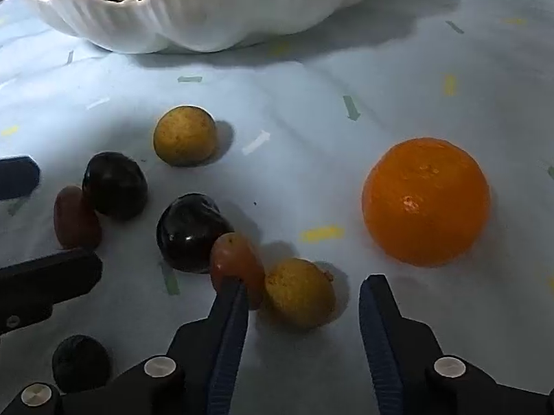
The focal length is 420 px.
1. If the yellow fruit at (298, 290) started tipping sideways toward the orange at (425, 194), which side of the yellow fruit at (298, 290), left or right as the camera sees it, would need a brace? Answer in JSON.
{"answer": "right"}
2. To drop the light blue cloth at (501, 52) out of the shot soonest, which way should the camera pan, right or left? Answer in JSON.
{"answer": "left"}
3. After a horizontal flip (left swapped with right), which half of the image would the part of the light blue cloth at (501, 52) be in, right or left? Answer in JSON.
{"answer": "left"}
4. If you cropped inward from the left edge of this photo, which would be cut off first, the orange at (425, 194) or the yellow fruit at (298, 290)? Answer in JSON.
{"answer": "the yellow fruit"}
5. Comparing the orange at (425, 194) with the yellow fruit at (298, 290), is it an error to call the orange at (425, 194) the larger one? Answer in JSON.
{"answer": "no"}
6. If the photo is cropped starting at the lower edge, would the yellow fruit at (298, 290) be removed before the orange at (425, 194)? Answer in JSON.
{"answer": "yes"}
